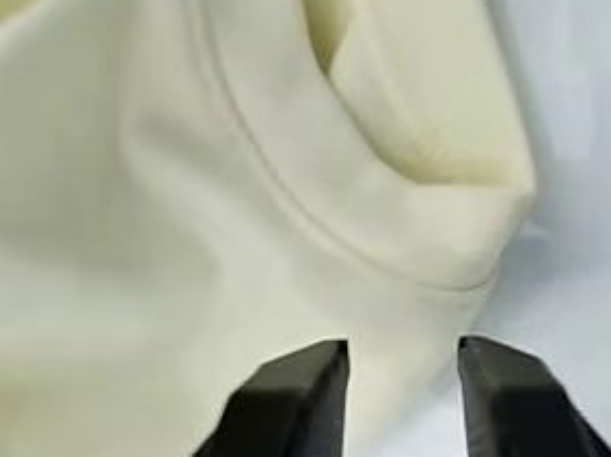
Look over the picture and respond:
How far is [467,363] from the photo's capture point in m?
0.08

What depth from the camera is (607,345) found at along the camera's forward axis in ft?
0.36

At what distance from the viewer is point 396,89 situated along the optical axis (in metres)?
0.12

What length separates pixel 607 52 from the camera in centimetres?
12.1
